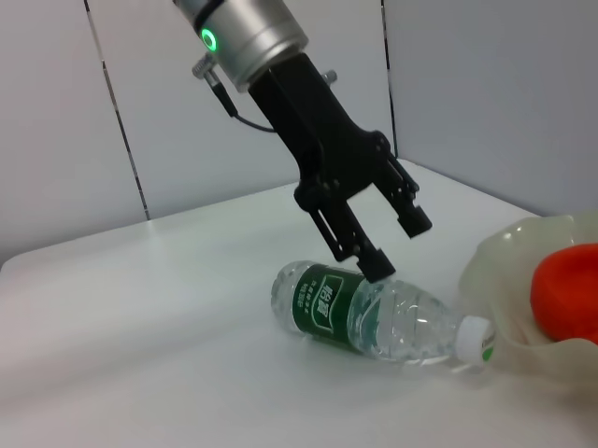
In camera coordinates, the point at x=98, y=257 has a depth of 71.9 centimetres.
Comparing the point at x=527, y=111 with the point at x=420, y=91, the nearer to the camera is the point at x=527, y=111.
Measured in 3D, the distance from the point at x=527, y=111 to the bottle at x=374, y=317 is 33.1 centimetres.
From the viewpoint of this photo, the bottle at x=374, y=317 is 41.4 centimetres away.
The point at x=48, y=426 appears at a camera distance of 42.9 centimetres.
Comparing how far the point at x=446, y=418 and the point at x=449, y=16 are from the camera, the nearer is the point at x=446, y=418.
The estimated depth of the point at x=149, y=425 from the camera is 41.1 centimetres.
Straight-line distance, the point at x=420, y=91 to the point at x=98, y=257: 48.7 centimetres.
